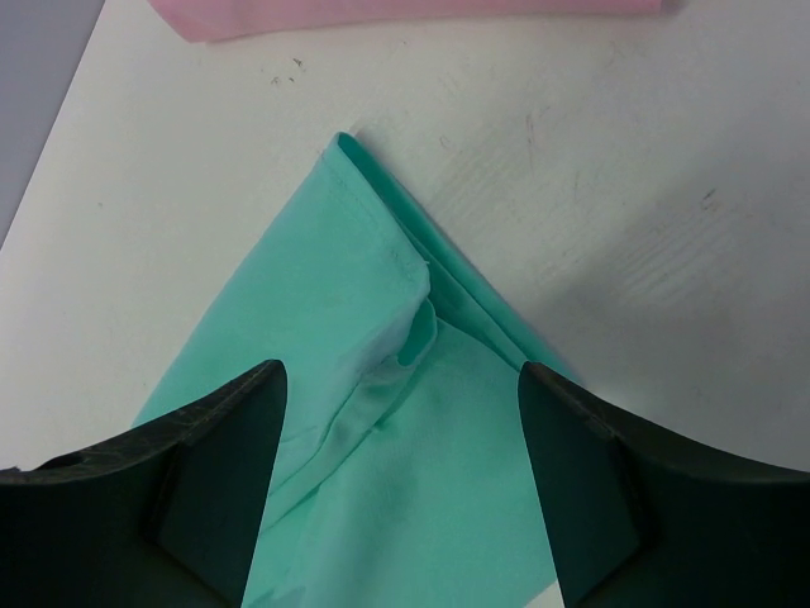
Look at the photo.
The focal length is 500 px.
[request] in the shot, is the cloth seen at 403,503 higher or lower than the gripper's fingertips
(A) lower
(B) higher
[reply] A
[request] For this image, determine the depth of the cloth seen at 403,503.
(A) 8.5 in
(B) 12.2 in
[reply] A
